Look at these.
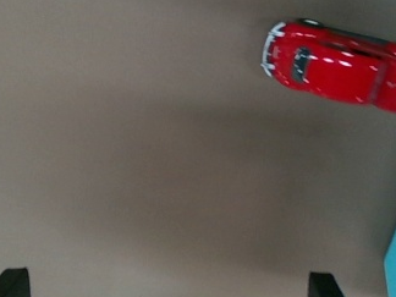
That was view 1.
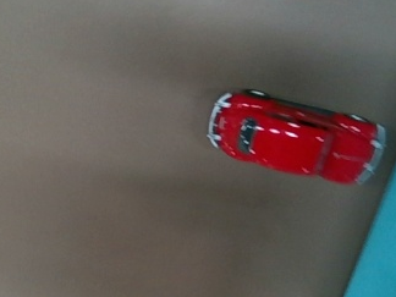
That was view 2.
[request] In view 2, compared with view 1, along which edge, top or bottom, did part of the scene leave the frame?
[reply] Bottom.
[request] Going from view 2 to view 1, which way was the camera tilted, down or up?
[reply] Down.
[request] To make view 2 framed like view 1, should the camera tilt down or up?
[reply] Down.
